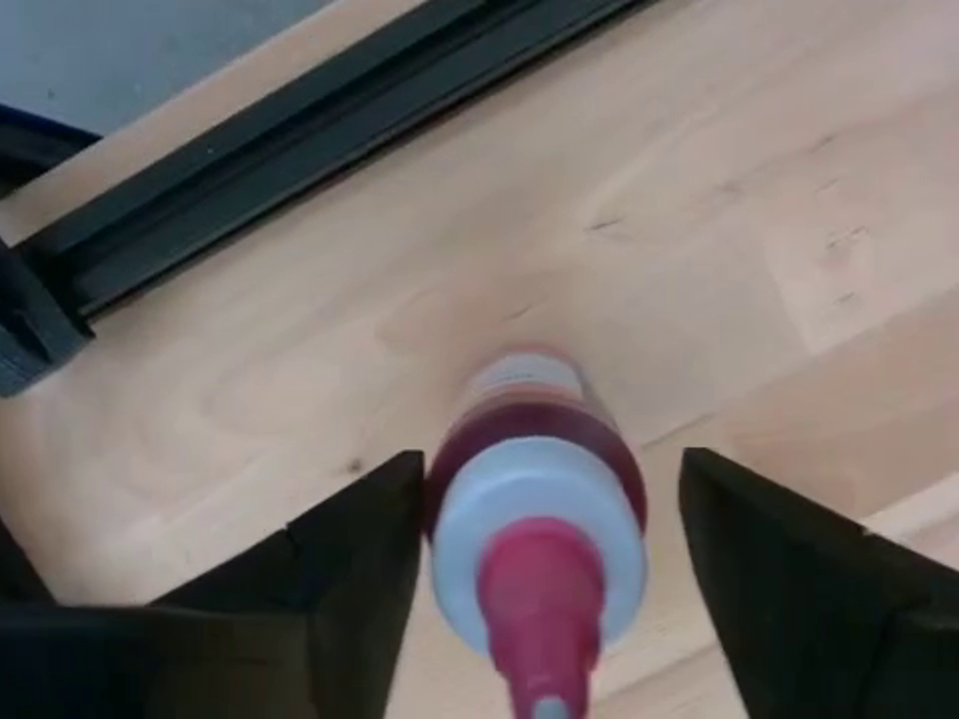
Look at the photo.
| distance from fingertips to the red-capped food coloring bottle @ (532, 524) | 3.6 centimetres. |
